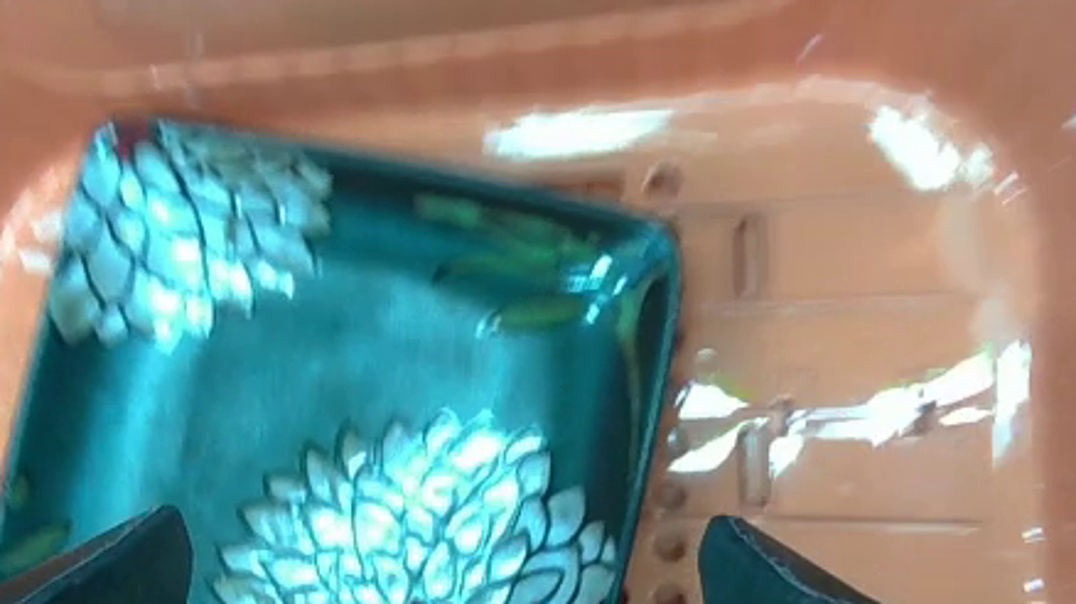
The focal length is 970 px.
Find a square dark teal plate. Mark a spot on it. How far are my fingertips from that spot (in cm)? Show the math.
Where the fingertips would meet: pixel (441, 539), depth: about 14.9 cm
Square dark teal plate: pixel (386, 374), depth: about 29.9 cm
Ahead = object depth - fingertip depth = 29.9 - 14.9 = 15.0 cm
Right of the fingertips: about -2.3 cm
Down from the fingertips: about -3.4 cm
Total distance = sqrt(ahead^2 + right^2 + down^2) = sqrt(15.0^2 + (-2.3)^2 + (-3.4)^2) = 15.6 cm
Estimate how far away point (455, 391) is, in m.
0.29
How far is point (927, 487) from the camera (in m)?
0.27
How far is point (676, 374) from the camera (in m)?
0.29
